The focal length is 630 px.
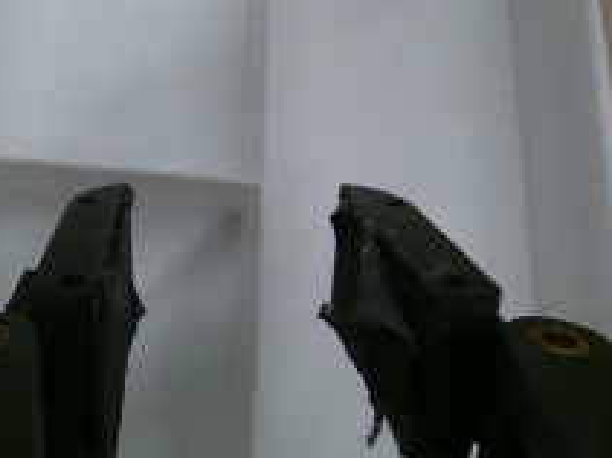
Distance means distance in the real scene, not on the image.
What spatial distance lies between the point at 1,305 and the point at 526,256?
131 millimetres

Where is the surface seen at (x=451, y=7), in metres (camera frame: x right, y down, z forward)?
(0.041, -0.064, 0.189)

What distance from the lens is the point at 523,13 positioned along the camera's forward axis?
0.616 ft

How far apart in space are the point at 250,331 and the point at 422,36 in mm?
99

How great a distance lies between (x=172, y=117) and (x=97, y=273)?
3.58 inches

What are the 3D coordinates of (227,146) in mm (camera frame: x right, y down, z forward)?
(-20, -21, 161)

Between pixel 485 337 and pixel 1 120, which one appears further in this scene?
pixel 1 120

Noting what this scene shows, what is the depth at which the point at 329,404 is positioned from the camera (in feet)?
0.495

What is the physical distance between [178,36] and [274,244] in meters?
0.062

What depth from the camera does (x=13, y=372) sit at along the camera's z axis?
0.201 feet

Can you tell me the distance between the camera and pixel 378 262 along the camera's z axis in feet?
0.298

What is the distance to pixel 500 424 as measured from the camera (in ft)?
0.252

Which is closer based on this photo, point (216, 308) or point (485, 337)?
point (485, 337)

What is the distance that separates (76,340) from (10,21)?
0.386 ft

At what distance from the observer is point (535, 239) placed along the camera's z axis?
0.174m

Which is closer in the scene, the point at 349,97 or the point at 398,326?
the point at 398,326

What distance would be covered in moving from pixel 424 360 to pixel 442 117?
0.112m

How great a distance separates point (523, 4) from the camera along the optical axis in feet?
0.618

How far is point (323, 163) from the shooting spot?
0.166 m

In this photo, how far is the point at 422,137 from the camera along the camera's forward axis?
0.577ft

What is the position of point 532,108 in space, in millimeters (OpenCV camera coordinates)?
(59, -32, 181)
